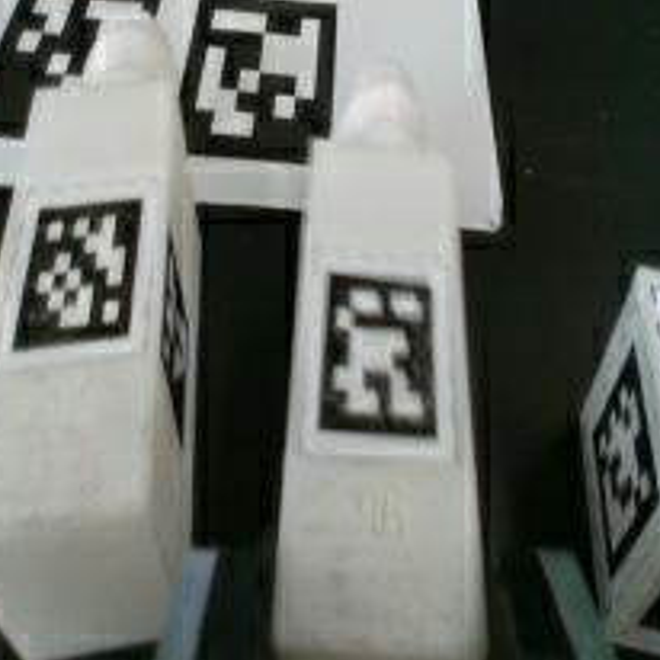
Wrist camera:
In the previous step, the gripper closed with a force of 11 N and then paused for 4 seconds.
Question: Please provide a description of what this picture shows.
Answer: The picture shows whitish block-like objects bearing black-and-white square markers on a dark surface, with a white sheet carrying similar markers behind them and the tips of a gripper at the lower edge.

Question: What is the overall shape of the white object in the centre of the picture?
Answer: It is a tall, rectangular form with a narrower rounded top.

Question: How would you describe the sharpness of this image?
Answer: Somewhat blurry and soft

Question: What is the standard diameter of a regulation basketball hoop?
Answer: 18 inches (about 46 cm)

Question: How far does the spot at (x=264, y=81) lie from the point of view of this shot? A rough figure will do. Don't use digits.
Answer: Six inches

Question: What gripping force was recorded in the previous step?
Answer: 11 N

